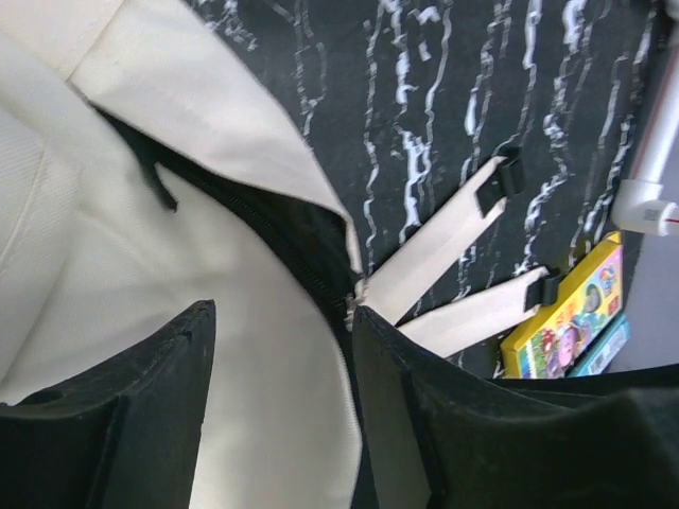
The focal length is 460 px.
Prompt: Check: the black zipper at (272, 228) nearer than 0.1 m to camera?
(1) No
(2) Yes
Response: (1) No

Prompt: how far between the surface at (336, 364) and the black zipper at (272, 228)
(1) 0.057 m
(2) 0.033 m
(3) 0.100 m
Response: (1) 0.057 m

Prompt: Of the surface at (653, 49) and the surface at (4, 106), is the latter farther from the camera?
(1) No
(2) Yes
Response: (1) No

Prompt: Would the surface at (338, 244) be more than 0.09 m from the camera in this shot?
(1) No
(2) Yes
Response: (2) Yes

